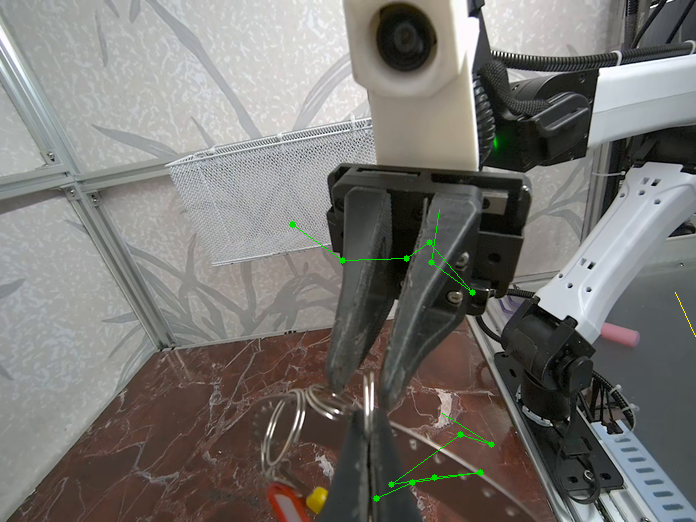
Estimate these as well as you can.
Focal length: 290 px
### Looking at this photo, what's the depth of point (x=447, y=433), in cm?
Around 39.2 centimeters

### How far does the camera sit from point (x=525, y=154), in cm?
Around 19.7 centimeters

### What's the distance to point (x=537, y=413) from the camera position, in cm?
Around 35.5 centimeters

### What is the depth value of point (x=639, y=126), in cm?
Around 23.0 centimeters

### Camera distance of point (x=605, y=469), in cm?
Around 30.4 centimeters

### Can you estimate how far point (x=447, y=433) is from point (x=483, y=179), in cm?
Around 37.2 centimeters

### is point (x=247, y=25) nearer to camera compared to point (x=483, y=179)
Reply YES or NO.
NO

